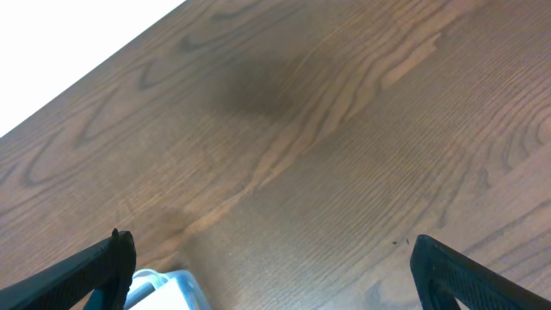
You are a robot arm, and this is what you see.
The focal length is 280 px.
Input: How far must you still advance to be level with the container at (159, 288) in centimeters?
Output: 17
Input: Should the jaws be shifted right to match up with the container at (159, 288)? True or false?
Output: False
Input: tell me up or down in the wrist image to point at the container at (159, 288)
Output: down
